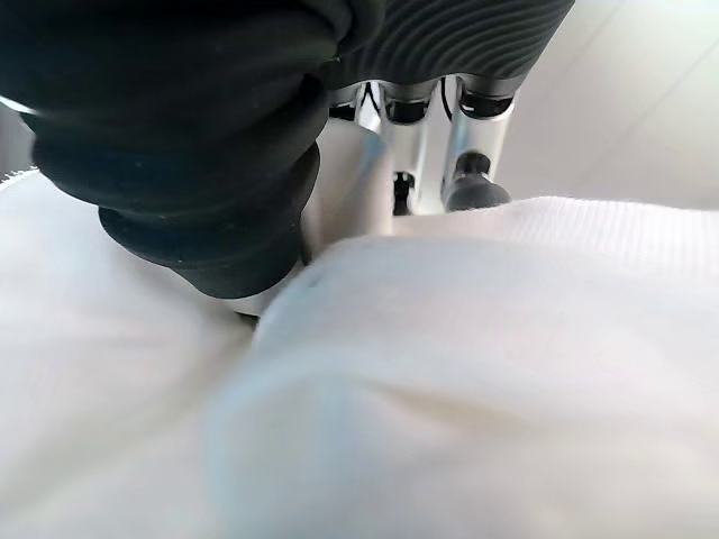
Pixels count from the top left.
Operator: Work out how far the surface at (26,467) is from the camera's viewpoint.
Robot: about 82 millimetres
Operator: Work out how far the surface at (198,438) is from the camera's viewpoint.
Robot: about 80 millimetres
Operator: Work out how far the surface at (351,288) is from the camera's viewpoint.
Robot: about 75 millimetres
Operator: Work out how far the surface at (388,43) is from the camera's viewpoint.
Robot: about 97 millimetres
